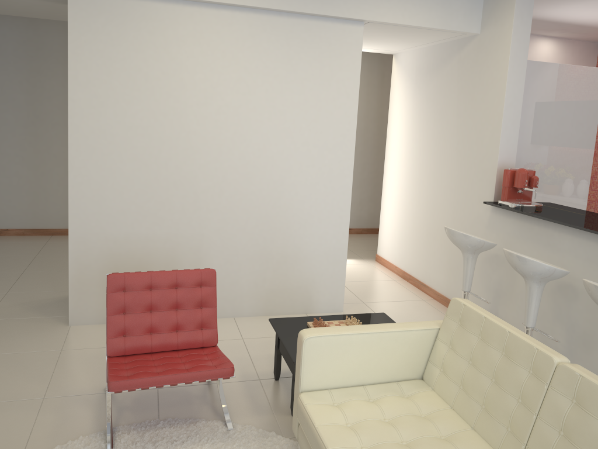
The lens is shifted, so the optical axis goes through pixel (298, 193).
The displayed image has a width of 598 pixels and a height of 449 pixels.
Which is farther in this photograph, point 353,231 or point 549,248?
point 353,231

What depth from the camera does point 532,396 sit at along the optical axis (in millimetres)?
2176

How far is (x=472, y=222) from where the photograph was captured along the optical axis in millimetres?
5018

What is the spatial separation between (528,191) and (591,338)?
4.47 ft

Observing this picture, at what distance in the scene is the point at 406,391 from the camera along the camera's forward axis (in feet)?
9.09

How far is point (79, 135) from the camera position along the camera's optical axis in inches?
165

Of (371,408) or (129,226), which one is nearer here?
(371,408)

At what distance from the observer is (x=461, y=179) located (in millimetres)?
5217

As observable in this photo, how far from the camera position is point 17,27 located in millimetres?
6960

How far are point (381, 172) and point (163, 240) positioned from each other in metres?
5.03

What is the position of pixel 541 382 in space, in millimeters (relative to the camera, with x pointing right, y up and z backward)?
(1014, -785, -2160)

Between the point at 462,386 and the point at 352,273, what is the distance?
3.86m

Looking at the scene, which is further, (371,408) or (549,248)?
(549,248)

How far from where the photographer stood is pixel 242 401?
11.1 feet

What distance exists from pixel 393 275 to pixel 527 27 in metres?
3.24

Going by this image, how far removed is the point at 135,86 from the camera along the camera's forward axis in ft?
14.0

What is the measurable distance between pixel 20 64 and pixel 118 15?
374cm

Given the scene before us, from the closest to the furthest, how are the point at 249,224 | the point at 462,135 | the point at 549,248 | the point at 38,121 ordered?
the point at 549,248, the point at 249,224, the point at 462,135, the point at 38,121

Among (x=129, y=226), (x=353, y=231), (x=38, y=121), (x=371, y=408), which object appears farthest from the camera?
(x=353, y=231)

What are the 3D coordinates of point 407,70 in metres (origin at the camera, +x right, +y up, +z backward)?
(1.33, 1.51, -6.33)

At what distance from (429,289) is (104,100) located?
12.6 ft

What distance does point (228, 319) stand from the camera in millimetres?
4737

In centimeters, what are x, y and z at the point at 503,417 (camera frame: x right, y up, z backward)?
(90, -99, -229)
